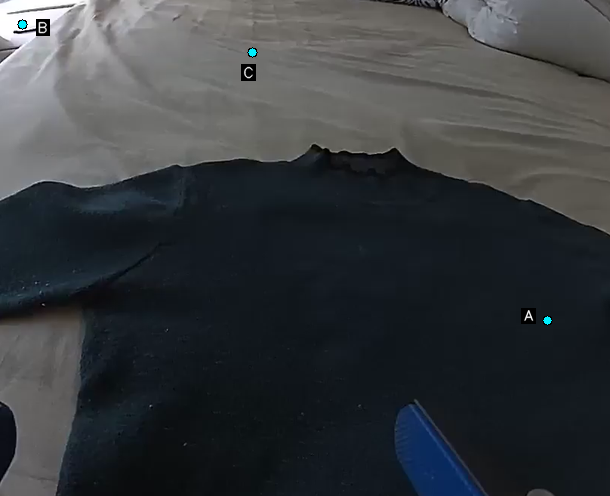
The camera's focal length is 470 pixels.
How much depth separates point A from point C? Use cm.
Behind point A, at a greater camera distance, sits point C, by 46.1 cm.
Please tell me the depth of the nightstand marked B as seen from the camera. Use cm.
The distance between the lens and the nightstand marked B is 151.8 cm.
